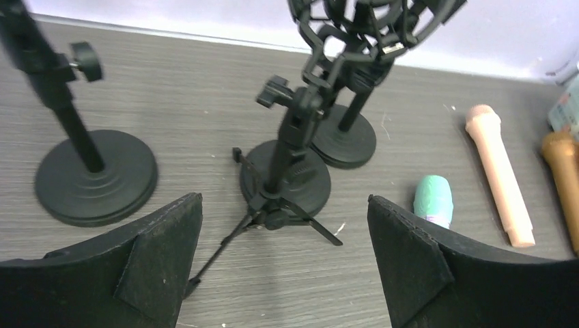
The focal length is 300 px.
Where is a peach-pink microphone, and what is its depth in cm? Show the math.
Location: (483, 119)
Opposite edges: (477, 106), (523, 247)
Size in the image = sqrt((523 - 477)^2 + (247 - 106)^2) = 148 px
Physical size ≈ 22.8 cm
Depth = focal length * physical size / size in the image = 300 * 22.8 / 148 = 46.2 cm
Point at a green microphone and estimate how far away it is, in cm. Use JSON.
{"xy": [433, 197], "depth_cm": 35.4}
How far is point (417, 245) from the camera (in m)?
0.093
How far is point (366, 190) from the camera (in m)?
0.385
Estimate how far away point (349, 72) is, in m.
0.198
